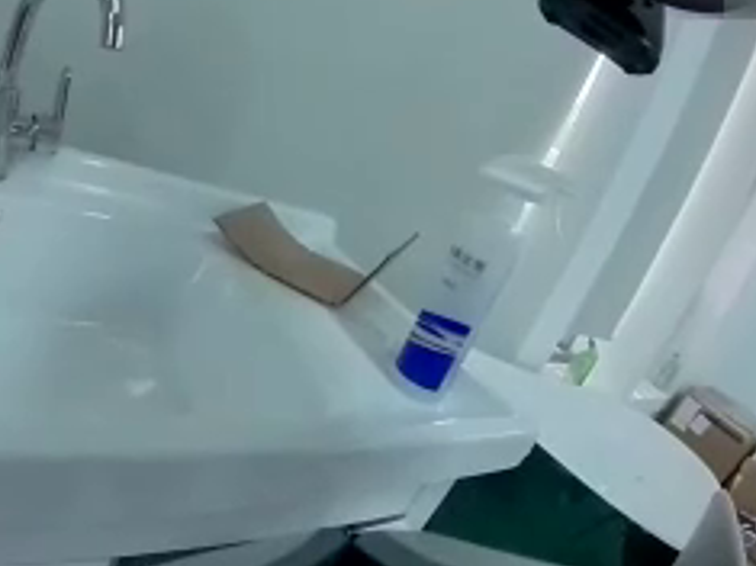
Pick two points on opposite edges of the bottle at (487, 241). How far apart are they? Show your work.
Actual span ≈ 23.2 cm
Edges: (406, 378), (533, 165)
Span in pixels = √((533 - 406)² + (378 - 165)²) = 248 px
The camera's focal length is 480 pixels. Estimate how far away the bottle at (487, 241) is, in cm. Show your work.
Distance = focal length · actual span / span in pixels = 480 · 23.2 / 248 = 44.9 cm
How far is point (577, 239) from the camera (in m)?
1.31
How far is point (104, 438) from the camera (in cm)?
23.6
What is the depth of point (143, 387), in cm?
46.0
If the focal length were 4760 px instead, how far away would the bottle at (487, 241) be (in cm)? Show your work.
Distance = focal length · actual span / span in pixels = 4760 · 23.2 / 248 = 445.3 cm
